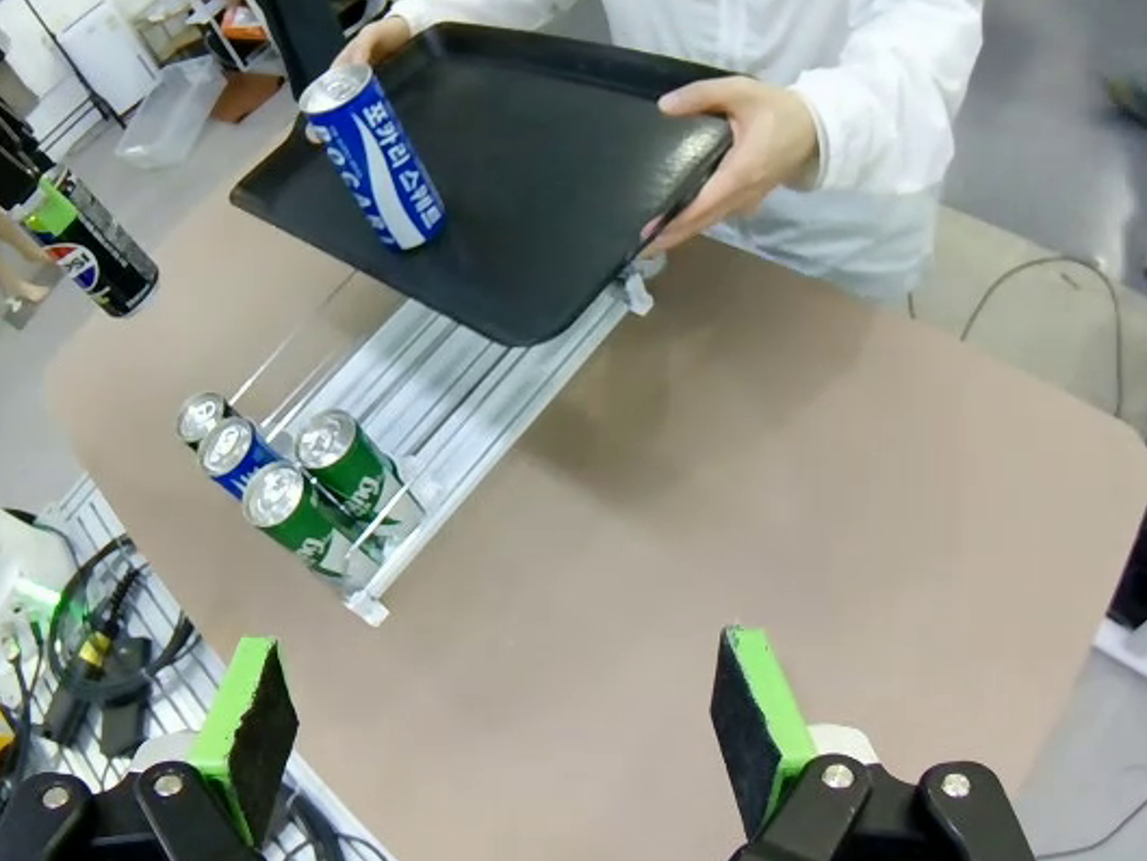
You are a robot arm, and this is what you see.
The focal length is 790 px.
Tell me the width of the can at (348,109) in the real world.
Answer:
5.3 cm
